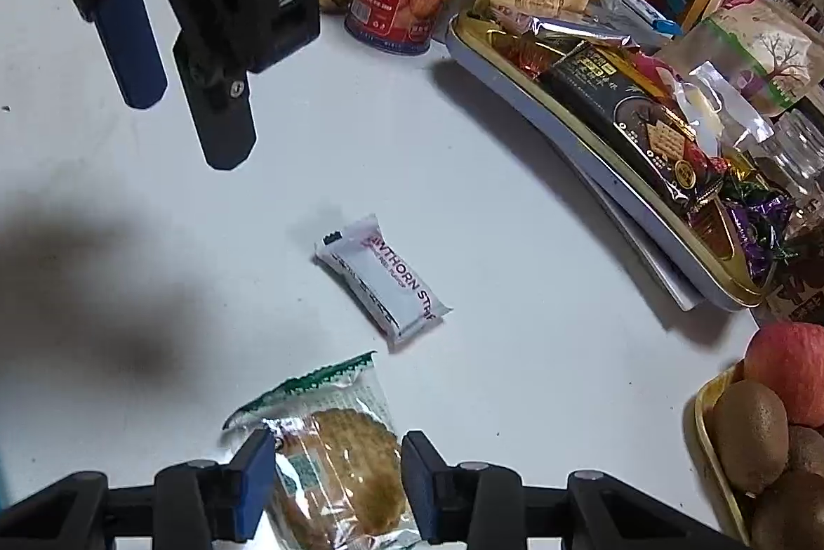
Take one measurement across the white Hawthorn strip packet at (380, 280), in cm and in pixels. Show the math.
Real size ≈ 6.3 cm
Edge pixels: (339, 230), (421, 331)
Size in pixels = √((421 - 339)² + (331 - 230)²) = 130 px
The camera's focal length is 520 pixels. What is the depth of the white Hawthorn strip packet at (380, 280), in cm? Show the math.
Depth = focal length × real size / size in pixels = 520 × 6.3 / 130 = 25.2 cm
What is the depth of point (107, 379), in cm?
19.6
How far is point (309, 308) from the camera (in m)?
0.237
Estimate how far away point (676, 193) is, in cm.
27.1
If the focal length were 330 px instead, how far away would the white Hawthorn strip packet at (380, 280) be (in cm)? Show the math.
Depth = focal length × real size / size in pixels = 330 × 6.3 / 130 = 16.0 cm
